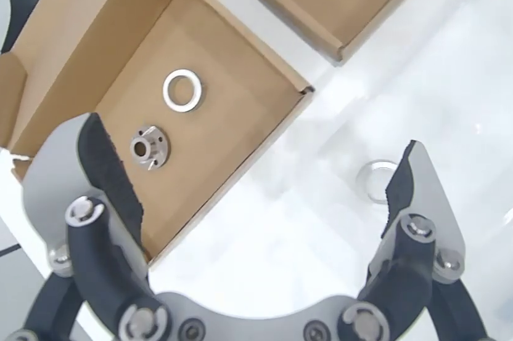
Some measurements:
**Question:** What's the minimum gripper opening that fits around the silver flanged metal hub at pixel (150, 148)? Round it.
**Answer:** 2 inches

